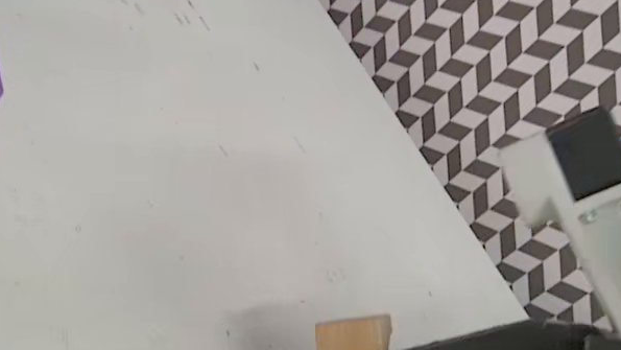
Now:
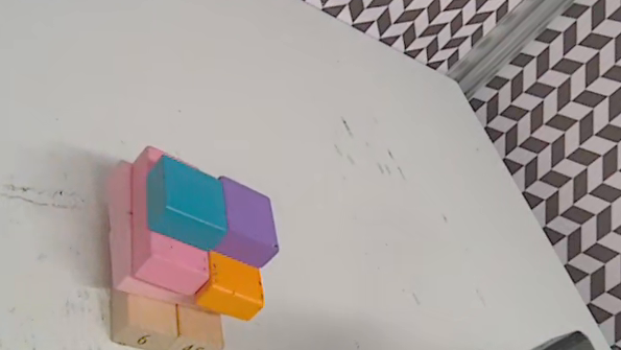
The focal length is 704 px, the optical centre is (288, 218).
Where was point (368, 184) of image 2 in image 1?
[164, 34]
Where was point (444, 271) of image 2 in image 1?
[255, 119]
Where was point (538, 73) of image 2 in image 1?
out of view
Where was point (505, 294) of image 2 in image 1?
[325, 137]
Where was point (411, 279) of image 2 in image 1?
[217, 129]
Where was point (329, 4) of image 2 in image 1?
out of view
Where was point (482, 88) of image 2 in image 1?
out of view
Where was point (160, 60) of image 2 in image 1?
out of view
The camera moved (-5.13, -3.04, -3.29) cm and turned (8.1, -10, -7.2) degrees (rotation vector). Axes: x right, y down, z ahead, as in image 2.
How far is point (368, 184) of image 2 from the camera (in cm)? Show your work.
In image 1: (164, 34)
Lens distortion: small, but non-square pixels can throw off triangulation
Depth ≈ 55.9 cm
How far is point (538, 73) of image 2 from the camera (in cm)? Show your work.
In image 1: out of view, so can't triangulate
Depth ≈ 87.7 cm
